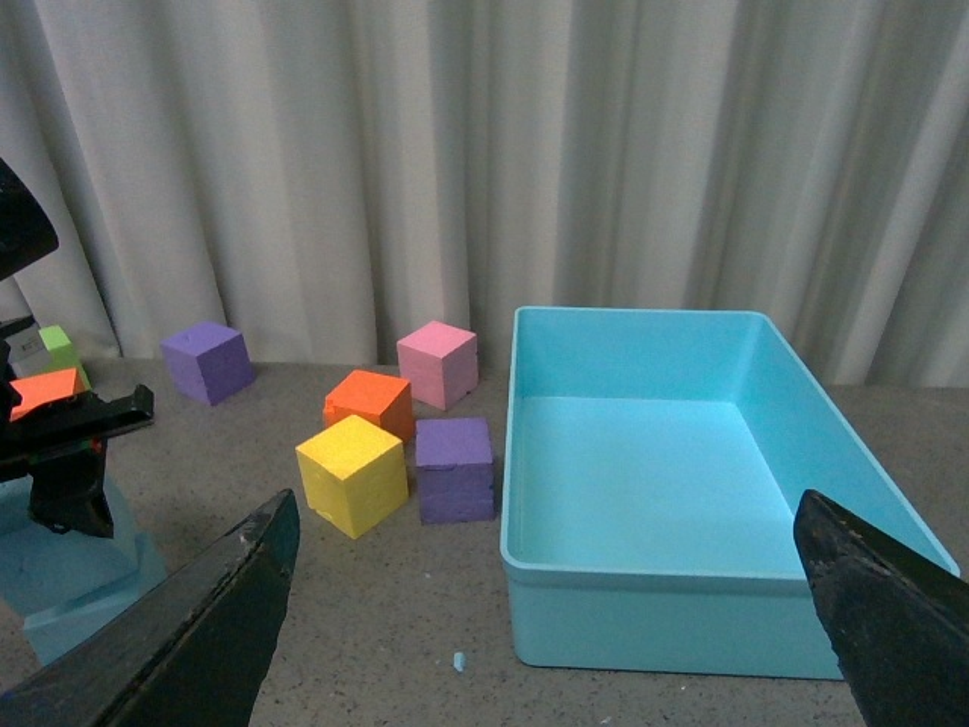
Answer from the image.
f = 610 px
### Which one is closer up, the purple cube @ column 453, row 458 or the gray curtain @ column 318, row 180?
The purple cube

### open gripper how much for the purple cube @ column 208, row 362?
0.085 m

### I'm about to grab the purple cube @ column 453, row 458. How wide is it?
0.056 m

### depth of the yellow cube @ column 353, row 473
0.434 m

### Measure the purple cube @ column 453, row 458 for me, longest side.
0.079 m

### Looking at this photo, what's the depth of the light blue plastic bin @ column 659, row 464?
0.537 m

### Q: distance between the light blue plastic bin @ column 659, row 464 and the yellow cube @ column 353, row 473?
0.270 m

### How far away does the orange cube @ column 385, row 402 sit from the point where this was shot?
0.518 m

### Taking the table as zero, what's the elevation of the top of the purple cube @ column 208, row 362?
0.062 m

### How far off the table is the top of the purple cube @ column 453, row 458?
0.065 m

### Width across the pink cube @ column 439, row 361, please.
0.083 m

